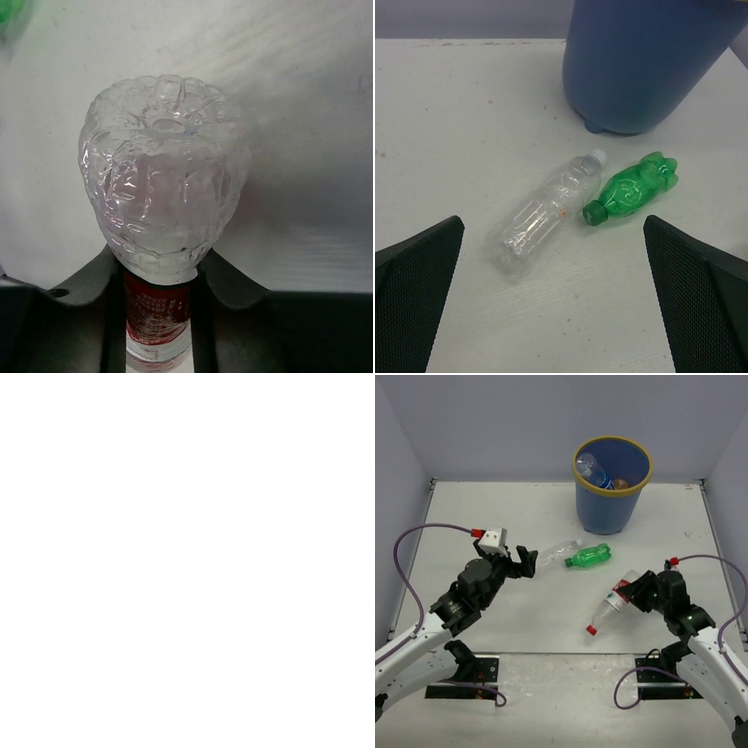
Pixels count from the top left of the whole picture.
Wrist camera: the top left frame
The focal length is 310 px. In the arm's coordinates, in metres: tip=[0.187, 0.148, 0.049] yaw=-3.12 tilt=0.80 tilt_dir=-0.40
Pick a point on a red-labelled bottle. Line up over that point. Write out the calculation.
Red-labelled bottle: at (161, 186)
Going straight down, the gripper lands at: (207, 197)
Offset right in the picture ≈ 0.031 m, ignoring height (the point only appears left of the landing spot because of the viewpoint)
Offset up in the picture ≈ 0.052 m
Picture right, in the arm's axes = (cos(yaw), sin(yaw)) = (cos(-3.12), sin(-3.12)) = (-1.000, -0.022)
Picture up, in the arm's axes = (-sin(yaw), cos(yaw)) = (0.022, -1.000)
Move = offset right * picture right + offset up * picture up = 0.031 * (-1.000, -0.022) + 0.052 * (0.022, -1.000) = (-0.030, -0.053) m
New position = tip + move = (0.187, 0.148) + (-0.030, -0.053) = (0.157, 0.095) m
Length of the move = sqrt((-0.030)^2 + (-0.053)^2) = 0.061 m
Lined up before moving (within 0.02 m)? 0.061 >= 0.02, so no
